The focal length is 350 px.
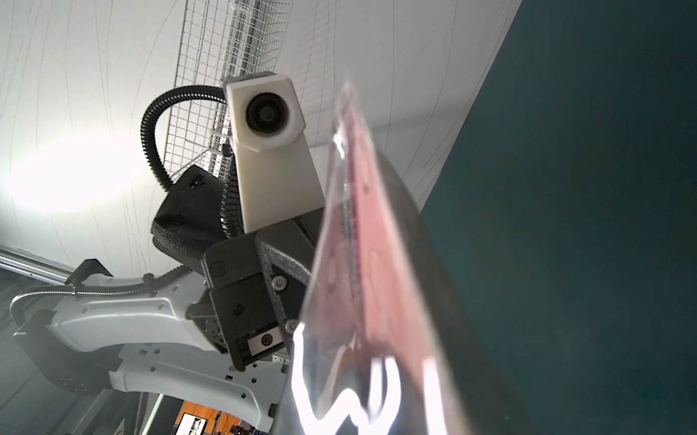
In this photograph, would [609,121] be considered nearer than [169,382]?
Yes

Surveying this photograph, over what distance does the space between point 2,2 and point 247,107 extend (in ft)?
2.312

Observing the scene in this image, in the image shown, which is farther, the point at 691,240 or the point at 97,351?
the point at 97,351

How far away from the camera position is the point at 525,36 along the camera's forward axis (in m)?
0.419

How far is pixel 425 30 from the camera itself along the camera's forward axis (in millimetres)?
509

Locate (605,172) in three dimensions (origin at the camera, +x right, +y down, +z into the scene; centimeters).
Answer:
(17.8, -3.0, 23.6)

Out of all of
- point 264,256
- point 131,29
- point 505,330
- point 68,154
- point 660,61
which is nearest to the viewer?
point 264,256

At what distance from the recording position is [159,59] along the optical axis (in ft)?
1.851

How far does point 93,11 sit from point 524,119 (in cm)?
65.9

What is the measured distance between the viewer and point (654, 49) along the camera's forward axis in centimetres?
22.5

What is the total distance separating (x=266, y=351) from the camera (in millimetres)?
177

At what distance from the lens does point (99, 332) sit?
34.2 centimetres

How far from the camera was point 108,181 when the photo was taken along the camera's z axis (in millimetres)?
681

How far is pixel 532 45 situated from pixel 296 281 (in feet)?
1.288

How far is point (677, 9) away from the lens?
21.7 centimetres

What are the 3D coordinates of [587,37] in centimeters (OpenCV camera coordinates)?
(21.5, -15.2, 30.0)

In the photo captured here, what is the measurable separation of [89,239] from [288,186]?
77.7 centimetres

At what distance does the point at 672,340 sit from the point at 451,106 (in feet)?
1.466

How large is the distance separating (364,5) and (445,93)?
0.583 ft

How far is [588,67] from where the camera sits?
286mm

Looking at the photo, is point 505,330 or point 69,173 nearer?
point 505,330

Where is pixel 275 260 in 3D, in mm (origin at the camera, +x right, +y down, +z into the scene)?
(-34, 19, 166)

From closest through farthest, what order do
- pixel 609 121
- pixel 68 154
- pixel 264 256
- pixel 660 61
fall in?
pixel 264 256
pixel 660 61
pixel 609 121
pixel 68 154
